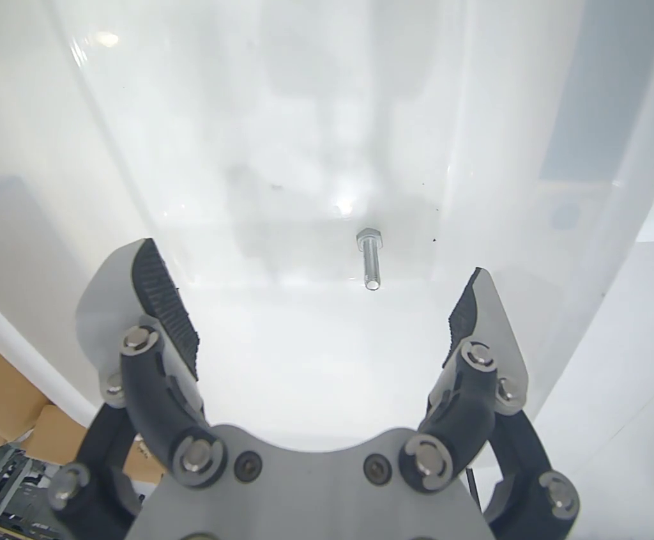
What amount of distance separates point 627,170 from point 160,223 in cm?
25.4

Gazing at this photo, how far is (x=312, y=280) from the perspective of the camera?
203 millimetres

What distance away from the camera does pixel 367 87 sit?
12.9cm

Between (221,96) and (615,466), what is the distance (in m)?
3.434

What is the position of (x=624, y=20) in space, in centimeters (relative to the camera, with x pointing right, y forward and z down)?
(11.6, 10.5, -9.6)

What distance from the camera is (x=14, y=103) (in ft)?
0.463

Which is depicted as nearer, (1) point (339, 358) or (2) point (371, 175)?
(2) point (371, 175)

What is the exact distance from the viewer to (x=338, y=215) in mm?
170

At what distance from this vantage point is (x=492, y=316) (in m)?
0.101

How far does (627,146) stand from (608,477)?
348.6 cm

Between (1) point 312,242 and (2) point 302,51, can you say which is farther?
(1) point 312,242

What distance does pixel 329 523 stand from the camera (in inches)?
2.06

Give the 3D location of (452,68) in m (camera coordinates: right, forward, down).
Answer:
(0.052, 0.122, -0.083)

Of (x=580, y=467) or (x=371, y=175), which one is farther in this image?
(x=580, y=467)

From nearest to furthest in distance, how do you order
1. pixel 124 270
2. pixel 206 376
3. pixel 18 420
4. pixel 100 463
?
pixel 100 463
pixel 124 270
pixel 206 376
pixel 18 420

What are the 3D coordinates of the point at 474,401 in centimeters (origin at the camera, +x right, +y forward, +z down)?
(3.6, 7.6, 3.2)

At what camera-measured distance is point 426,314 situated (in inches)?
8.44

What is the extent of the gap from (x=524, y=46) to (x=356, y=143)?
0.076 metres

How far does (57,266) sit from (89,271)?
0.024m

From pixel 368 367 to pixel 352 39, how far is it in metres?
0.226

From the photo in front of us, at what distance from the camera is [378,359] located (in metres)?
0.252

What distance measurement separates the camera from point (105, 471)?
67 mm

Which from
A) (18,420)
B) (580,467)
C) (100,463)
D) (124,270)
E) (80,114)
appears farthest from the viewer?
(580,467)
